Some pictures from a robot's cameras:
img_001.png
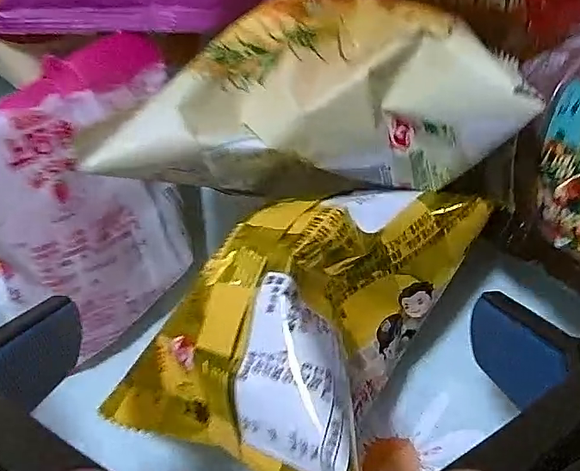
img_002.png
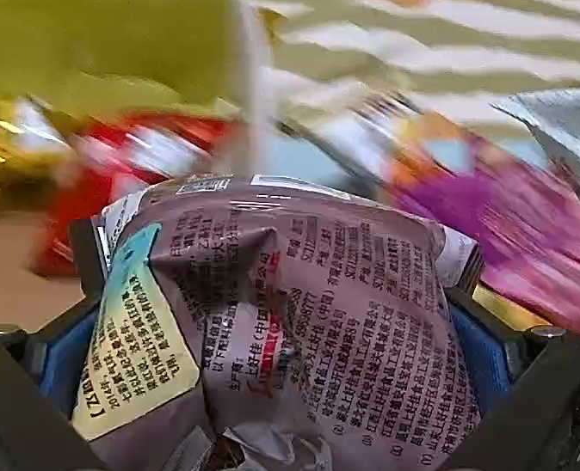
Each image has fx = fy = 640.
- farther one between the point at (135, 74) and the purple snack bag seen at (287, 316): the point at (135, 74)
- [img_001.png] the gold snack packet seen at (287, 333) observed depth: 5.5in
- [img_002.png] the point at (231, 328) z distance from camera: 4.5in
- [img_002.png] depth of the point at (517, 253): 14.1in
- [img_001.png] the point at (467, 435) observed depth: 7.1in
